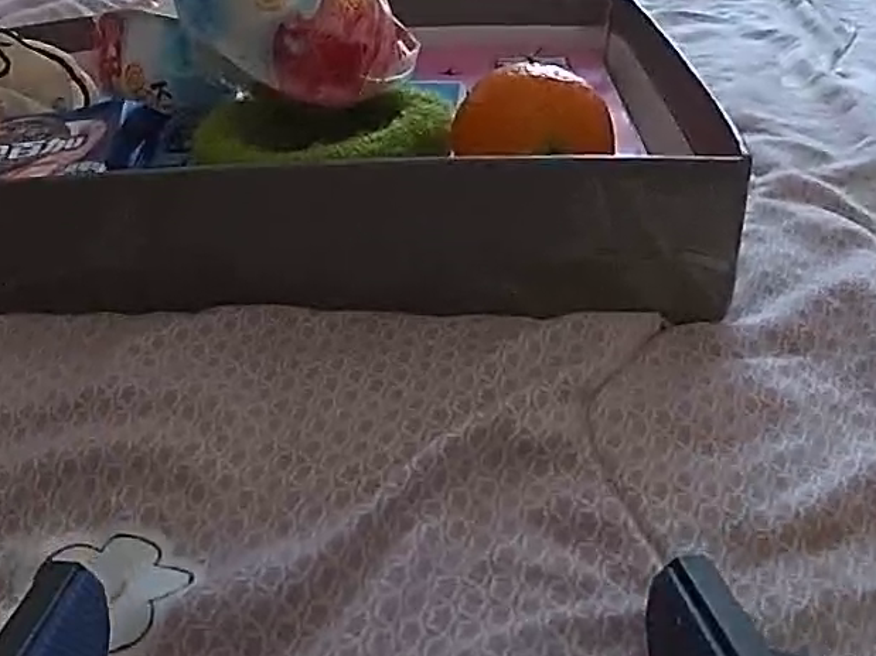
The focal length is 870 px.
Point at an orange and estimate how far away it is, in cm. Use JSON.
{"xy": [529, 108], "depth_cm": 19.8}
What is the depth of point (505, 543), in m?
0.139
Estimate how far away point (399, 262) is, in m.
0.191
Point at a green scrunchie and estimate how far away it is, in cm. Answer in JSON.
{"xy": [262, 127], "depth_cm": 24.6}
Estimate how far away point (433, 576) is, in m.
0.134
